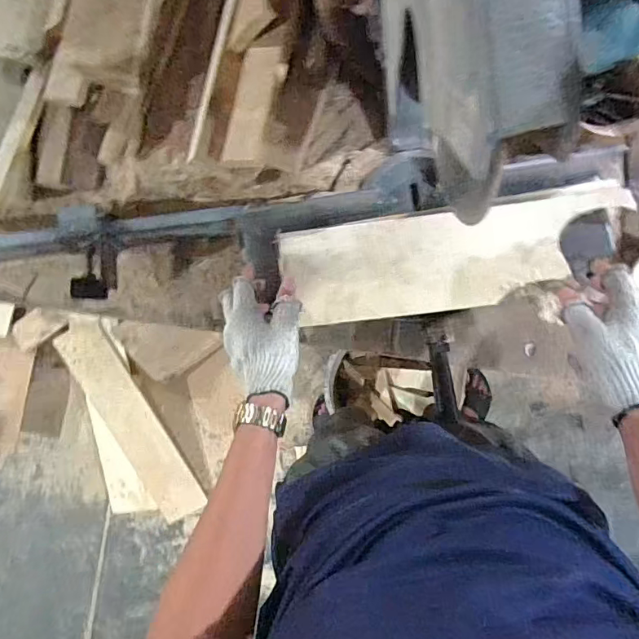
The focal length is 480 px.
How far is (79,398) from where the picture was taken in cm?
143.7

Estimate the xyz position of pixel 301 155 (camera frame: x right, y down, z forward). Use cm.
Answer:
(-2.3, -20.4, 59.9)

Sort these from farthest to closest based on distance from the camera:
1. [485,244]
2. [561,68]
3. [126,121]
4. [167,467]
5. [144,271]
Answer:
1. [167,467]
2. [144,271]
3. [126,121]
4. [485,244]
5. [561,68]

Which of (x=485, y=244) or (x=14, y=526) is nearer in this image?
(x=485, y=244)

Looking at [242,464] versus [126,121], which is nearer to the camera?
[242,464]

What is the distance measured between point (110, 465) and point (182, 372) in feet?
1.123

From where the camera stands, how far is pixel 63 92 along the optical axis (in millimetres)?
639

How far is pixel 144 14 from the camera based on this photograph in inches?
23.96

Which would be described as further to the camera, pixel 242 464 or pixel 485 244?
pixel 485 244

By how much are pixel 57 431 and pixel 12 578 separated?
0.448 meters

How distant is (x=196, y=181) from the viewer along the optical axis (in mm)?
651

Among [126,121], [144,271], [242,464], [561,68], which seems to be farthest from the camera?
[144,271]

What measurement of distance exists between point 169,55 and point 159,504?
1.197 m

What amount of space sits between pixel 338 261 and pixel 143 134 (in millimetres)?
329

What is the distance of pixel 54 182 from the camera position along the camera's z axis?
0.678 m

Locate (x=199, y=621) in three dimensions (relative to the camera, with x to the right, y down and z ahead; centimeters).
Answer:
(-9.9, 24.9, 39.8)

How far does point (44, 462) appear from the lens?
144.0cm

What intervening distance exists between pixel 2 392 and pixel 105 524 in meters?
0.488

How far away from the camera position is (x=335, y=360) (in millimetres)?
1116

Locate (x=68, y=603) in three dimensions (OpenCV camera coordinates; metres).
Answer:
(-0.753, 0.854, 1.454)

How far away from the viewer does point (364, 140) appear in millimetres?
625

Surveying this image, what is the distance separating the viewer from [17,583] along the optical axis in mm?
1434

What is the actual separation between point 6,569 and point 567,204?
1722 mm
